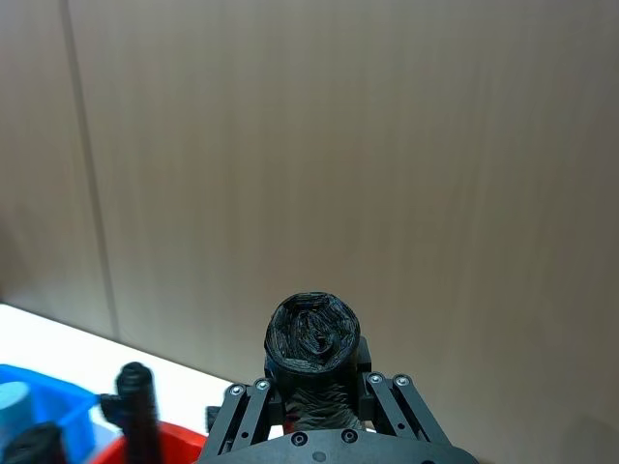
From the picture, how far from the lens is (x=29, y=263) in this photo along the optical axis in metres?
0.713

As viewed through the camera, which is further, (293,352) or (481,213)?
(481,213)

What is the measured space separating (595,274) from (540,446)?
8.42 inches

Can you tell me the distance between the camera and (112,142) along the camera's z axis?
549mm

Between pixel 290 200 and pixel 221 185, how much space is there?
10.1 cm

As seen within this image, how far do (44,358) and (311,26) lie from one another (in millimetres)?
656

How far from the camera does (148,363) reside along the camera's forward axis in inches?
24.71

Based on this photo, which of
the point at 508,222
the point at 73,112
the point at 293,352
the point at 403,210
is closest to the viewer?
the point at 293,352

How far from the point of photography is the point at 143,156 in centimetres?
53.4

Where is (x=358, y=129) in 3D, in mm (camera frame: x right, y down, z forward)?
(53, -110, 404)

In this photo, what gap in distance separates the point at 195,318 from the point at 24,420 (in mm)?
230

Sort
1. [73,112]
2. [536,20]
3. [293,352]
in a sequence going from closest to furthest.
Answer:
[293,352]
[536,20]
[73,112]

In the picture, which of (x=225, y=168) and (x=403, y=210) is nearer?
(x=403, y=210)

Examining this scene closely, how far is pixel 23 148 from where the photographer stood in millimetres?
627

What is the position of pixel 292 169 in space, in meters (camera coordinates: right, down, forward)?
(-0.018, -0.074, 0.449)

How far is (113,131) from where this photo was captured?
1.780ft

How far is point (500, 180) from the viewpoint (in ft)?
1.188

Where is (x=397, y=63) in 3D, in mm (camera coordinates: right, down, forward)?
(88, -165, 369)

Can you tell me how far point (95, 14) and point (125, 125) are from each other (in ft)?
0.466

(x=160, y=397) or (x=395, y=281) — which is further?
(x=160, y=397)

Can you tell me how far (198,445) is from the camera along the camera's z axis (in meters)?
0.398

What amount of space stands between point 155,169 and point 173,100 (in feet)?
0.336

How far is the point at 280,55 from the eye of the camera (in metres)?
0.415
